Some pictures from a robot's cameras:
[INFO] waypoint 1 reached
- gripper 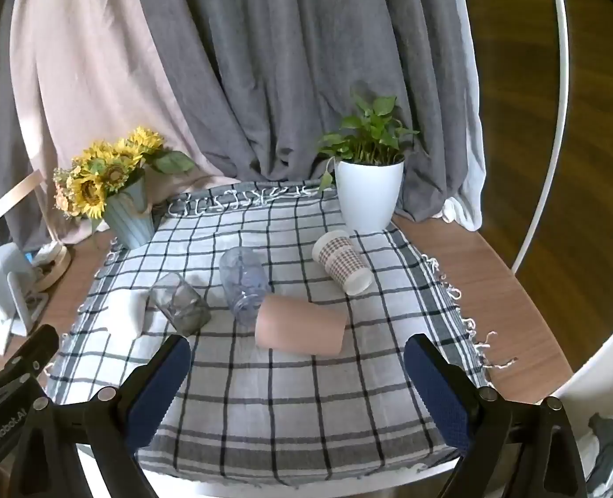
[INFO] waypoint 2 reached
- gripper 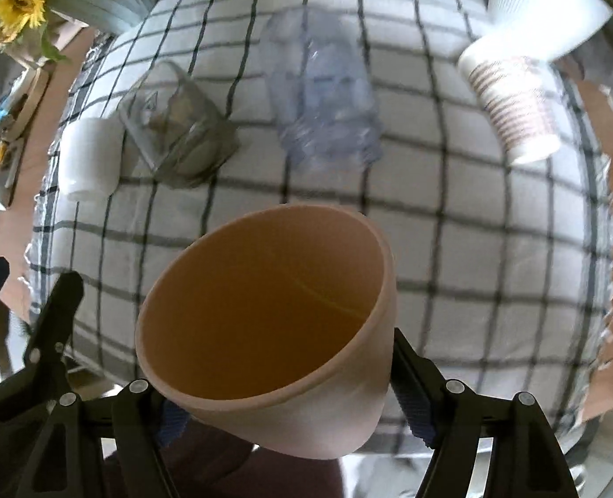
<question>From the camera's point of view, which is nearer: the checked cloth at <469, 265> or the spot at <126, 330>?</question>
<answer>The checked cloth at <469, 265></answer>
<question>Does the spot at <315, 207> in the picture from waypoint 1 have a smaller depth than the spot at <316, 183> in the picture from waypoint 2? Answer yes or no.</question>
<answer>No</answer>
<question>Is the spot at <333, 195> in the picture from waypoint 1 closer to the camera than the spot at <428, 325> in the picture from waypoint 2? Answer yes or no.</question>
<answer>No</answer>
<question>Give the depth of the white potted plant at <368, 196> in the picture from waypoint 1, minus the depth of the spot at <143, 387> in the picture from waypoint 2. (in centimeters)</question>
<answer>43.1 cm</answer>
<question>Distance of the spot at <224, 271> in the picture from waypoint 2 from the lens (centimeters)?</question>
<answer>~10.4 cm</answer>
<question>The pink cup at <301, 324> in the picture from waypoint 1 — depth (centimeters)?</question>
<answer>~31.6 cm</answer>
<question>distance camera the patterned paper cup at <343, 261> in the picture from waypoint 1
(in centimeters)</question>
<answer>~41.1 cm</answer>
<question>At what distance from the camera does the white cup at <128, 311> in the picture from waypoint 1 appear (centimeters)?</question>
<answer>~35.0 cm</answer>
